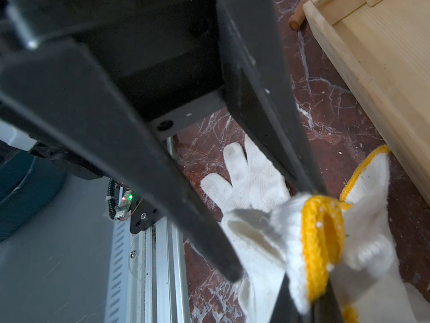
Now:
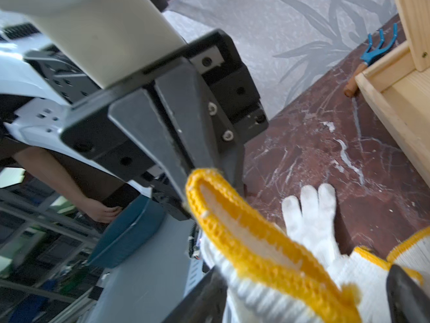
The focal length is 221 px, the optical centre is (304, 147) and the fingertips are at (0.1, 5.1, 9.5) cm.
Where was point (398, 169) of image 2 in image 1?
[347, 111]
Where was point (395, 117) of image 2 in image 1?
[348, 54]
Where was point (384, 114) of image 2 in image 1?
[336, 51]
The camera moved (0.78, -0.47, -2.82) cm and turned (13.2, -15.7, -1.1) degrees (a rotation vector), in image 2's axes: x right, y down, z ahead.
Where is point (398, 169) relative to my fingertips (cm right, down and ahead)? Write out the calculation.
Same point in image 1: (347, 111)
Lens distortion: small
With the camera's turn undone = (347, 111) rotated by (-13.2, 15.7, 1.1) degrees = (415, 163)
Parallax in x = 415 − 398 = 17 px
Pixels from centre = 415 − 304 = 111 px
Depth = (focal length × move right − pixels from centre × move ahead) ÷ parallax = (221 × 0.78 − 111 × (-2.82)) ÷ 17 = (172.38 − (-313.02)) ÷ 17 = 485.4 ÷ 17 = 28.6 cm
Right of the camera ≈ 12.2 cm
Down from the camera ≈ 2.6 cm
Offset = (right, down, depth) − fingertips = (12.2, 2.6, 28.6) − (0.1, 5.1, 9.5) = (12.1, -2.5, 19.1) cm
Between the fingers? no
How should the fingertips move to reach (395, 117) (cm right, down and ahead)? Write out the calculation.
Same point in image 1: (348, 54)
Lens distortion: small
With the camera's turn undone = (348, 54) rotated by (-13.2, 15.7, 1.1) degrees = (412, 105)
Parallax in x = 412 − 395 = 17 px
Pixels from centre = 412 − 304 = 108 px
Depth = (focal length × move right − pixels from centre × move ahead) ÷ parallax = (221 × 0.78 − 108 × (-2.82)) ÷ 17 = (172.38 − (-304.56)) ÷ 17 = 476.94 ÷ 17 = 28.1 cm
Right of the camera ≈ 11.7 cm
Down from the camera ≈ -3.6 cm
Offset = (right, down, depth) − fingertips = (11.7, -3.6, 28.1) − (0.1, 5.1, 9.5) = (11.6, -8.7, 18.6) cm
Between the fingers? no
